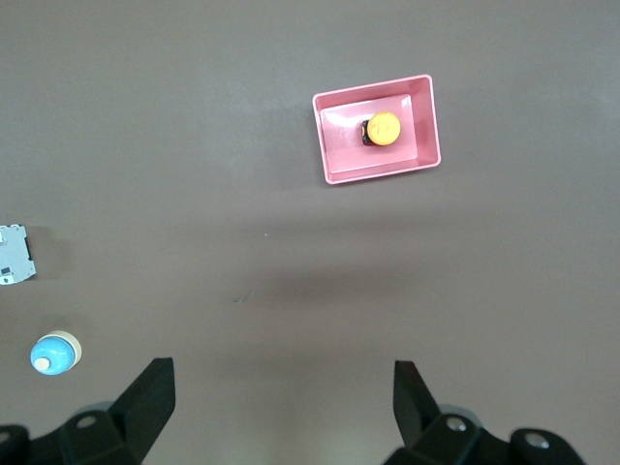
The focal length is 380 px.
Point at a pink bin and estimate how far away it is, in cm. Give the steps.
Location: (341, 110)
Edge pixels: (319, 139), (435, 120)
Size in pixels = √((435 - 319)² + (139 - 120)²) = 118 px
Actual size ≈ 15.3 cm
Distance = focal length · actual size / size in pixels = 380 · 15.3 / 118 = 49.3 cm
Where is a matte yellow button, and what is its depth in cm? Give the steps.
Location: (384, 125)
Edge pixels: (367, 128), (400, 128)
Size in pixels = 400 - 367 = 33 px
Actual size ≈ 3.9 cm
Distance = focal length · actual size / size in pixels = 380 · 3.9 / 33 = 44.9 cm
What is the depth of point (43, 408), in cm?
59.9
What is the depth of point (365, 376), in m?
0.593
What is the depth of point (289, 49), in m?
0.498
